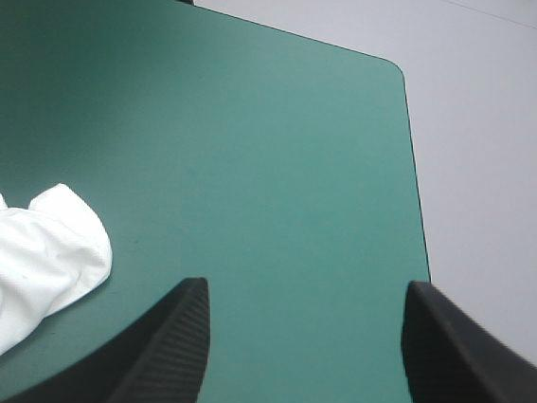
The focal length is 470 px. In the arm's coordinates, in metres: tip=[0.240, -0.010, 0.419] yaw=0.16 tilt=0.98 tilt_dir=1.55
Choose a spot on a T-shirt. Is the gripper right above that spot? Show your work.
T-shirt: at (46, 246)
Going straight down, the gripper lands: below the picture
Offset right in the picture ≈ -0.151 m
Offset up in the picture ≈ 0.153 m
Picture right, in the arm's axes = (cos(yaw), sin(yaw)) = (cos(0.16), sin(0.16)) = (0.987, 0.159)
Picture up, in the arm's axes = (-sin(yaw), cos(yaw)) = (-0.159, 0.987)
Move = offset right * picture right + offset up * picture up = -0.151 * (0.987, 0.159) + 0.153 * (-0.159, 0.987) = (-0.173, 0.127) m
Goal = tip + move = (0.240, -0.010) + (-0.173, 0.127) = (0.067, 0.117) m
Length of the move = sqrt((-0.173)^2 + 0.127^2) = 0.215 m
Lined up (within 0.02 m)? 0.215 >= 0.02, so no
